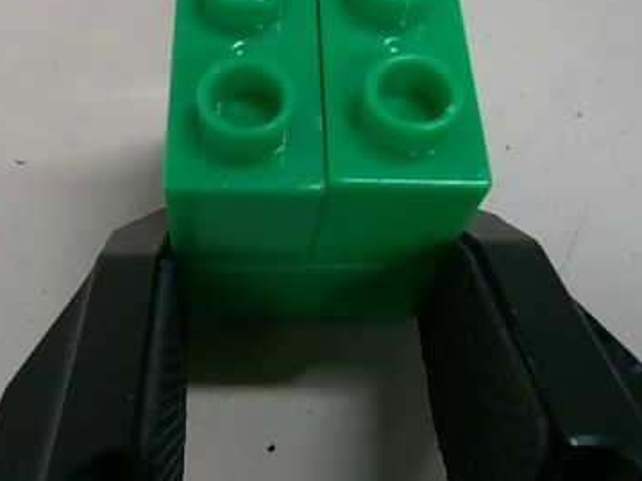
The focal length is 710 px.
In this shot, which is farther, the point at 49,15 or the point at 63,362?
the point at 49,15

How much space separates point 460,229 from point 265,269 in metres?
0.024

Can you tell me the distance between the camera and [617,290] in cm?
10.4

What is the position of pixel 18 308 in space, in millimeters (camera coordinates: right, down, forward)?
(-42, 10, 94)

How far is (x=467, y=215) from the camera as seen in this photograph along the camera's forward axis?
0.258ft

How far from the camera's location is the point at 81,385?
6.4 cm

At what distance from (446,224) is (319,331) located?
23 mm

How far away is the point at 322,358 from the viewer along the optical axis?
9.1 cm

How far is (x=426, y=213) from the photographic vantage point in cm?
7.8

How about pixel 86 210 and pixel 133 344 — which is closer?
pixel 133 344

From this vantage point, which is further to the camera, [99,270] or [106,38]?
[106,38]

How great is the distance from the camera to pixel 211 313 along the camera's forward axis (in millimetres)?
91

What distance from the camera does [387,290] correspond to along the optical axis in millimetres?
95

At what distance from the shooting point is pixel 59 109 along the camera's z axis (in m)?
0.109

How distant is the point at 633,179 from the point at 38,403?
3.59 inches

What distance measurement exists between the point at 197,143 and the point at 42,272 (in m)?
0.038

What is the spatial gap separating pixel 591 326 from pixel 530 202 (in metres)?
0.036

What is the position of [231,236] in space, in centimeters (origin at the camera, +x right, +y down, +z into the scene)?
(-1.0, 0.0, 8.1)

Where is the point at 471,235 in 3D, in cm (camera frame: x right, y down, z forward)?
(1.8, -0.1, 8.7)

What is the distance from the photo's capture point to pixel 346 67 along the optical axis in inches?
3.12

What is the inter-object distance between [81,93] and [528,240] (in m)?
0.072
